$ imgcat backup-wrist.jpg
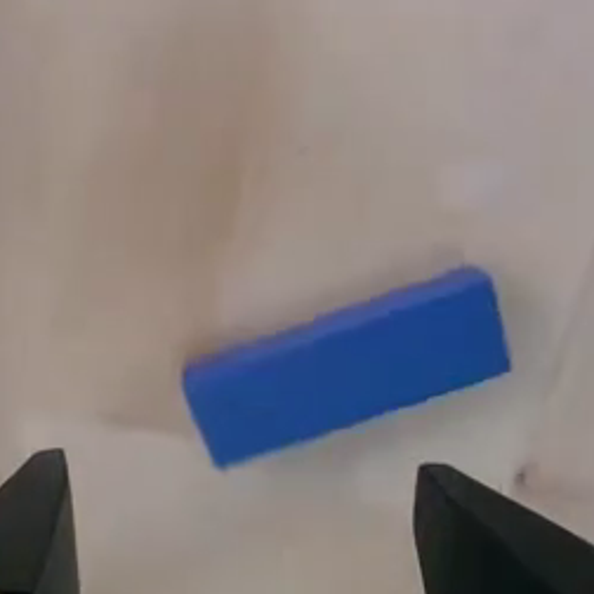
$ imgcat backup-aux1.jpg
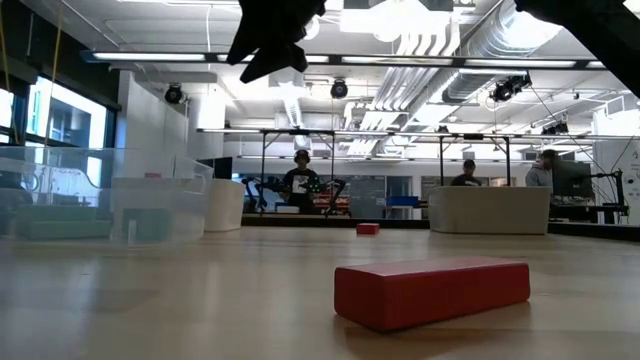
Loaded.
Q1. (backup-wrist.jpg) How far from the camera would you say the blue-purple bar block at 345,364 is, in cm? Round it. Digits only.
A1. 18

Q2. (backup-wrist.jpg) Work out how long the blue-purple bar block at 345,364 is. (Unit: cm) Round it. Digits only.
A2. 8

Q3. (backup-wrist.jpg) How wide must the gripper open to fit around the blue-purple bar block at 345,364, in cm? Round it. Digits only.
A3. 3

